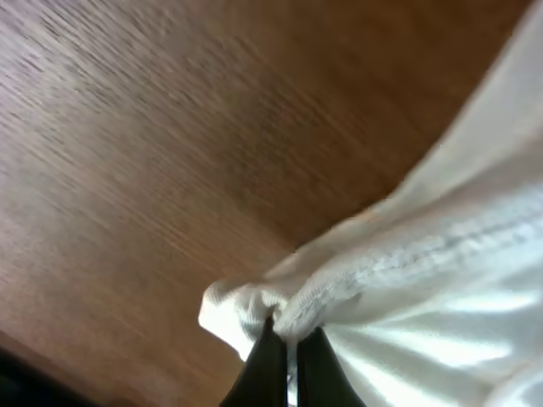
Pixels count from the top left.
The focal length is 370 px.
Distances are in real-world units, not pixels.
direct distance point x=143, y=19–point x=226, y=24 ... 2.4 centimetres.
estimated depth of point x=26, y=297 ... 17.8 centimetres.
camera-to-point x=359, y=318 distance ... 12.7 centimetres.
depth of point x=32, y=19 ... 10.9 centimetres.
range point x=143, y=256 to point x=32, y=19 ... 8.4 centimetres.
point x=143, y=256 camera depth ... 14.6 centimetres.
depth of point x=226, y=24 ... 9.6 centimetres.
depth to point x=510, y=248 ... 10.4 centimetres.
